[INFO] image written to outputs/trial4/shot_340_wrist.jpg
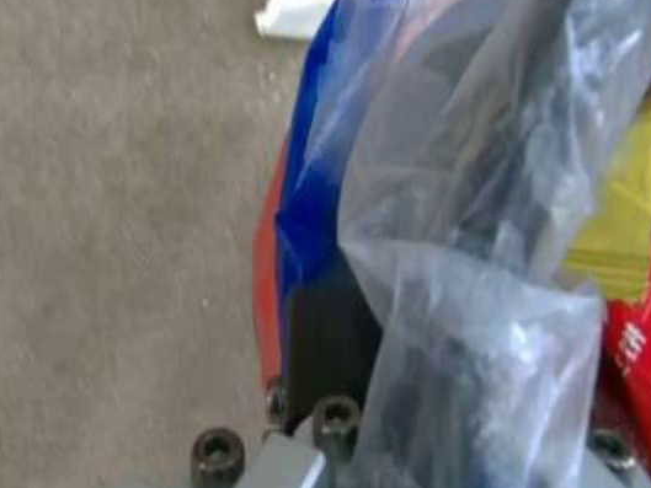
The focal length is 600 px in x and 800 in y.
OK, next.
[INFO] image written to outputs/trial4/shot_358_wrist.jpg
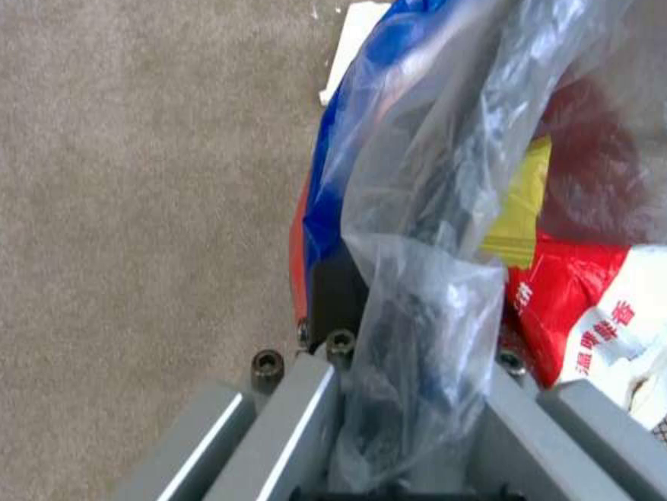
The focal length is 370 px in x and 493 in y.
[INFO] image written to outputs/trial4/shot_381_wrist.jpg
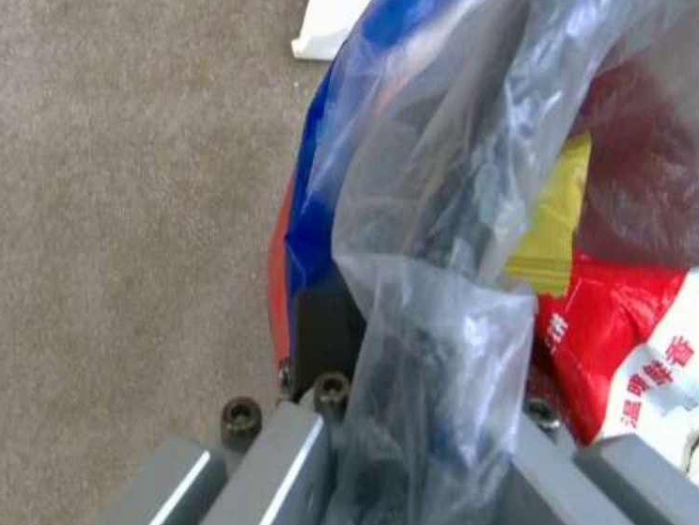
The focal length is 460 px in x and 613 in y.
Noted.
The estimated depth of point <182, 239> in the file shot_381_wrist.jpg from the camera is 401 millimetres.
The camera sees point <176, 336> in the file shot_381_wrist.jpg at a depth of 391 millimetres.
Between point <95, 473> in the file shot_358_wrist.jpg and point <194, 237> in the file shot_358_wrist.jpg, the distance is 208 millimetres.
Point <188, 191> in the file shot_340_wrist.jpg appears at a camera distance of 451 millimetres.
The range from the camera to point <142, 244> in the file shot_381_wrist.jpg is 391 millimetres.
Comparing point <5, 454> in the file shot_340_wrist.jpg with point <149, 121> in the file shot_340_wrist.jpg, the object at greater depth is point <149, 121> in the file shot_340_wrist.jpg.
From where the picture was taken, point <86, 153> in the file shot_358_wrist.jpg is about 408 millimetres away.
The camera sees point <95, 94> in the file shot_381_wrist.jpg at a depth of 397 millimetres.
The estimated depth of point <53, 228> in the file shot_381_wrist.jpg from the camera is 373 millimetres.
